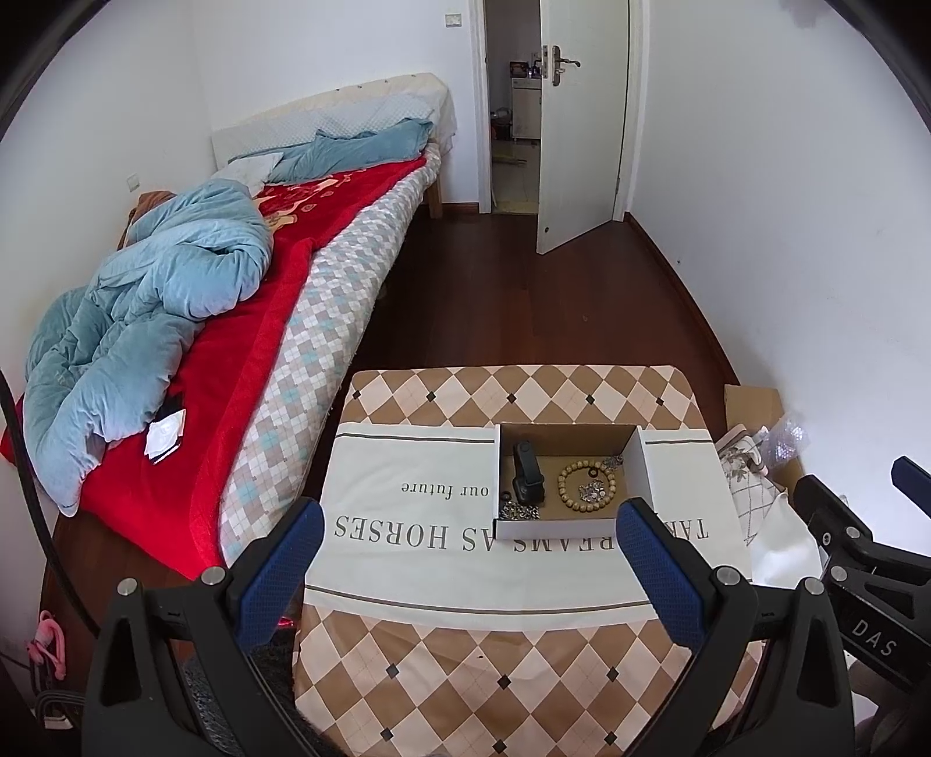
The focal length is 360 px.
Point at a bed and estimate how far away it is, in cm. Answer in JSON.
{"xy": [326, 303], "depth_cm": 68.8}
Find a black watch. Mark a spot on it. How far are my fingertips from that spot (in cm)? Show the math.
Where the fingertips would meet: at (467, 488), depth ≈ 13.1 cm
Black watch: at (527, 472), depth ≈ 39.9 cm
Forward = object depth - fingertip depth = 39.9 - 13.1 = 26.8 cm
Right of the fingertips ≈ 6.8 cm
Down from the fingertips ≈ 5.4 cm
Total distance = sqrt(forward^2 + right^2 + down^2) = sqrt(26.8^2 + 6.8^2 + 5.4^2) = 28.2 cm
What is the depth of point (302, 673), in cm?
28.4
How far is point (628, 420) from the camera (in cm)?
49.5
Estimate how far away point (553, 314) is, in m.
1.366
